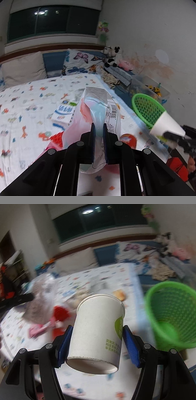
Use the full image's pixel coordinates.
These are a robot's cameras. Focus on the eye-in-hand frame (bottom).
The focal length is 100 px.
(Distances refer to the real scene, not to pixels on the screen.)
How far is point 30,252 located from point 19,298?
1.986 metres

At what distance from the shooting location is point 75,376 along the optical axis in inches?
6.82

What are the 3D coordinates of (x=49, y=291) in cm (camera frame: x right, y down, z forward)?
(-11.3, -2.5, 20.5)

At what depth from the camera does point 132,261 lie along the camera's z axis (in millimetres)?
1072

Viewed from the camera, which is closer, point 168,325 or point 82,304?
point 82,304

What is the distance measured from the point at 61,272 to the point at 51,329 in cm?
120.0

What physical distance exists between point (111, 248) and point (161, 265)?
67.7 centimetres

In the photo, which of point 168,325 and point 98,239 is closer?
point 168,325

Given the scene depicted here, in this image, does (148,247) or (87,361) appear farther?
(148,247)

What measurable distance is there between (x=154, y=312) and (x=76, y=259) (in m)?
1.167

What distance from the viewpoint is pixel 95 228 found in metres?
1.648

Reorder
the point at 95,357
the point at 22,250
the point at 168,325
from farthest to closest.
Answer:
the point at 22,250, the point at 168,325, the point at 95,357

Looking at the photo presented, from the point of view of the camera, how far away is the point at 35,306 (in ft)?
0.629

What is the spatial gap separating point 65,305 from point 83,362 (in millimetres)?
291

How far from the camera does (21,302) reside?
0.532 feet

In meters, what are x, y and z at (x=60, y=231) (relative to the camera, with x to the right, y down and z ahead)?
(-0.892, -1.678, 1.726)

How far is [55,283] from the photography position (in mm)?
211

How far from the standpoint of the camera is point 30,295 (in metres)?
0.181

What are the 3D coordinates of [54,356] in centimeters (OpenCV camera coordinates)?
(-3.7, 4.5, 6.6)

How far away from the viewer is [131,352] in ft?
0.268

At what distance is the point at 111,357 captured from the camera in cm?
7.4

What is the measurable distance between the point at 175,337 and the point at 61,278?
2.833ft

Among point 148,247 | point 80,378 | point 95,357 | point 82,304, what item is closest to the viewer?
point 95,357
